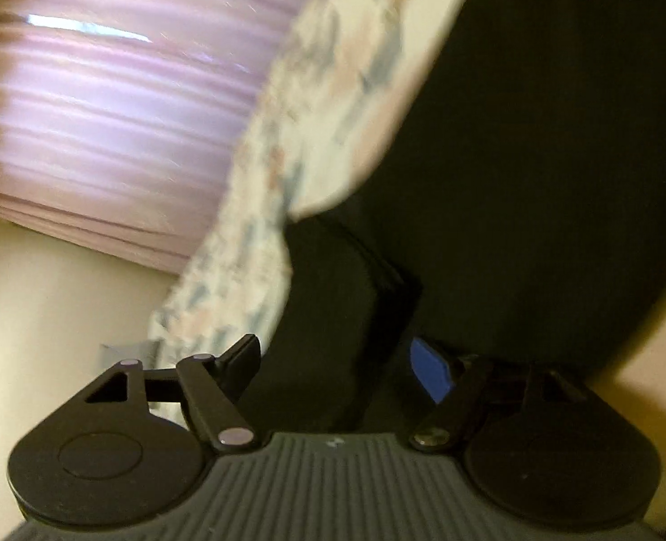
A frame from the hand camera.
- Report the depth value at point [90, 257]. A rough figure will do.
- 76 in
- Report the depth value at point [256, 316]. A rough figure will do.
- 21 in
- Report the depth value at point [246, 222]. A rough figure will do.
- 30 in
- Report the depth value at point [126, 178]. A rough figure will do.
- 70 in
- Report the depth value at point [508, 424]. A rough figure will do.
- 2 in
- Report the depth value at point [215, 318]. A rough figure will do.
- 36 in
